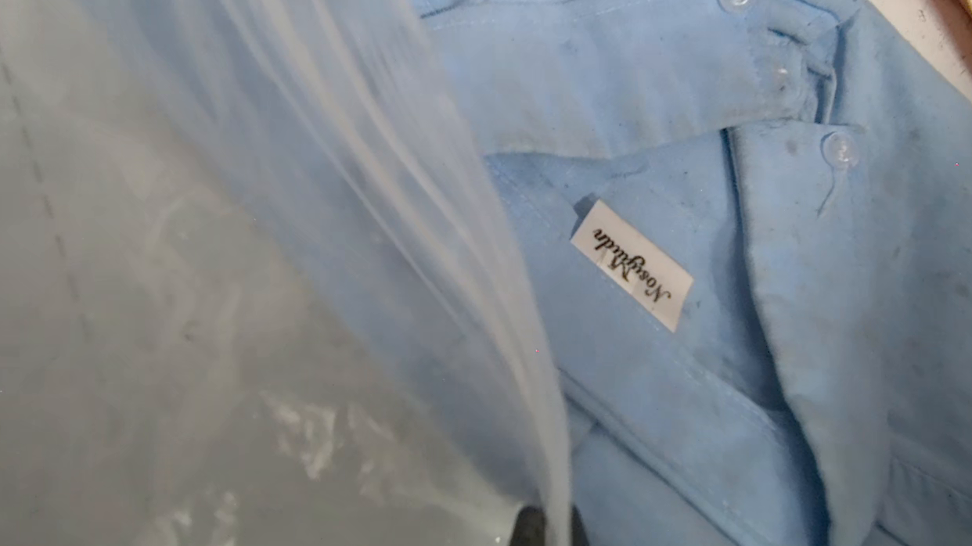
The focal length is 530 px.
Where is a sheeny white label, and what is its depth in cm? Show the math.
Location: (642, 268)
Edge pixels: (583, 219), (683, 304)
Size in the image = sqrt((683 - 583)^2 + (304 - 219)^2) = 131 px
Physical size ≈ 3.4 cm
Depth = focal length * physical size / size in the image = 530 * 3.4 / 131 = 13.8 cm
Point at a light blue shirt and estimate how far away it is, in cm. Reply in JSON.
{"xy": [835, 450], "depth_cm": 13.5}
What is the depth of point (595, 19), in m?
0.146
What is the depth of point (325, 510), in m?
0.119
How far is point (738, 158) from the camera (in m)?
0.151
